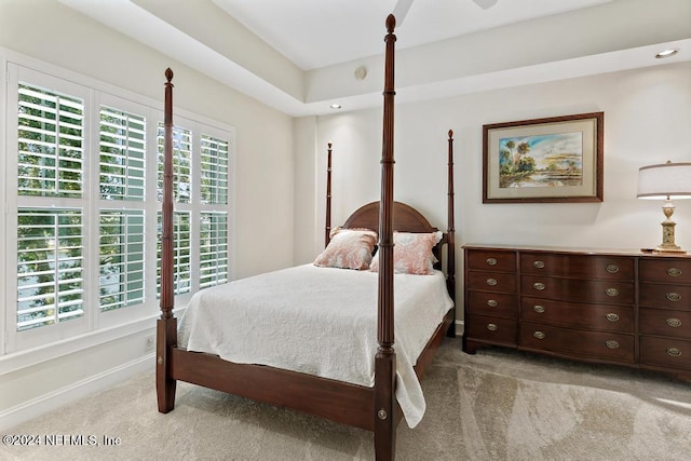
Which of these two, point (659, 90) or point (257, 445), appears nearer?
point (257, 445)

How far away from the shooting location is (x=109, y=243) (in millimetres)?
2305

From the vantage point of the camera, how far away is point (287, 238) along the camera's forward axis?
4.23 m

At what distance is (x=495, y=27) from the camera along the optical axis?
9.55 feet

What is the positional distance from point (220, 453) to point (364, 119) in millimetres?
3460

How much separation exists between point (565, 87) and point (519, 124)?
479 millimetres

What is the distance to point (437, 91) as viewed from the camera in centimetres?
338

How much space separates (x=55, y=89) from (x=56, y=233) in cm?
89

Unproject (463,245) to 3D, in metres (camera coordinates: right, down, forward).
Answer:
(1.16, 0.15, 3.24)

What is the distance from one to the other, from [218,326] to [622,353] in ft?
9.50

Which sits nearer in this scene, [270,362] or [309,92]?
[270,362]

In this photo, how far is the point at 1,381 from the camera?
5.96ft

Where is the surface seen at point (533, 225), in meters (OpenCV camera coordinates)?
(1.83, -0.05, 3.20)

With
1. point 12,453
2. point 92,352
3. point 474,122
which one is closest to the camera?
point 12,453

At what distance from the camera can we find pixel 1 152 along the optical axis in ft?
5.94

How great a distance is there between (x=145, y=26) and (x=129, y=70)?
0.34 m

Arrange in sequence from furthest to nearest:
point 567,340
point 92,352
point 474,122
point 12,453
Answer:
1. point 474,122
2. point 567,340
3. point 92,352
4. point 12,453

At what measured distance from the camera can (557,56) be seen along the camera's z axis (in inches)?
107

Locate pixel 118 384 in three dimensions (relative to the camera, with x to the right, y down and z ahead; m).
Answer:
(-1.62, 1.10, 2.34)

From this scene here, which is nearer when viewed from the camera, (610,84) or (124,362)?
(124,362)

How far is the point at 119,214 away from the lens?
2373 mm

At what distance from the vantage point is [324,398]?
1.61 metres

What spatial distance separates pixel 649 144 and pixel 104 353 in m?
4.59
